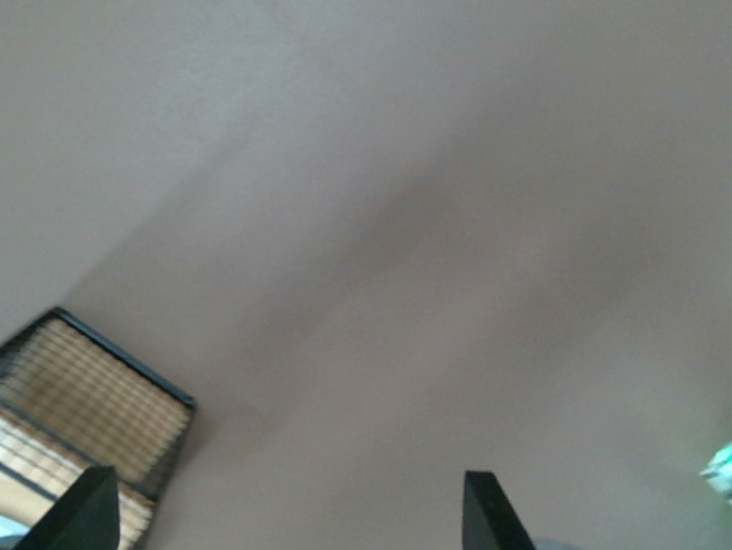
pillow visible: No
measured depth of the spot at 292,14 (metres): 0.466
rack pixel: 46,407
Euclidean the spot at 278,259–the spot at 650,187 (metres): 0.339
